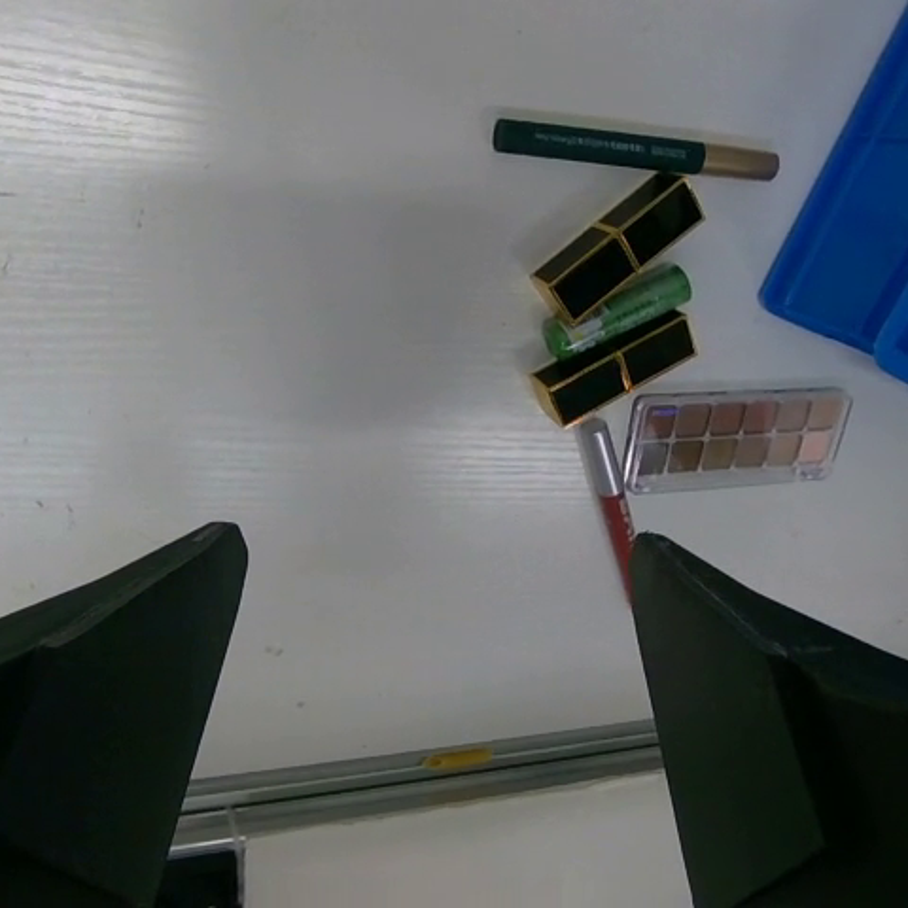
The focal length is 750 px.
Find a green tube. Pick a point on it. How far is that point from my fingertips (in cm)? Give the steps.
Where the fingertips would meet: pixel (431, 544), depth ≈ 14.9 cm
Green tube: pixel (653, 294), depth ≈ 33.2 cm
Ahead = object depth - fingertip depth = 33.2 - 14.9 = 18.3 cm
Right of the fingertips ≈ 9.2 cm
Down from the fingertips ≈ -9.1 cm
Distance = √(ahead² + right² + down²) = √(18.3² + 9.2² + (-9.1)²) = 22.4 cm
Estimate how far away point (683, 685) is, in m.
0.117
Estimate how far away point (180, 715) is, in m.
0.115
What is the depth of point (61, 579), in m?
0.328
